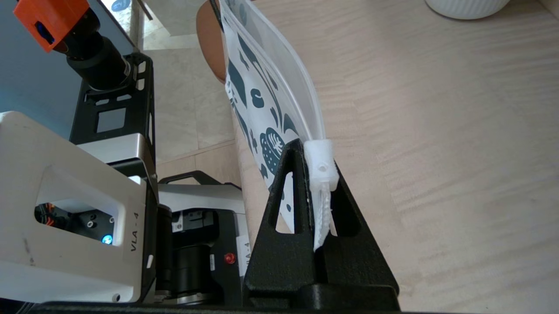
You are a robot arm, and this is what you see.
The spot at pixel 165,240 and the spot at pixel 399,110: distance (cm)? Roughly 47.2 centimeters in a straight line.
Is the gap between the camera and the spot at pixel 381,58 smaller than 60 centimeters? Yes.
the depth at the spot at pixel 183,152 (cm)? Estimated at 127.4 centimeters.
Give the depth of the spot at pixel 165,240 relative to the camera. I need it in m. Roughly 0.533 meters from the viewpoint.
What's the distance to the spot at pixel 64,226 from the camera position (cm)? 45.4 centimeters.
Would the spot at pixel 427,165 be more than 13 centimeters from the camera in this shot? Yes.
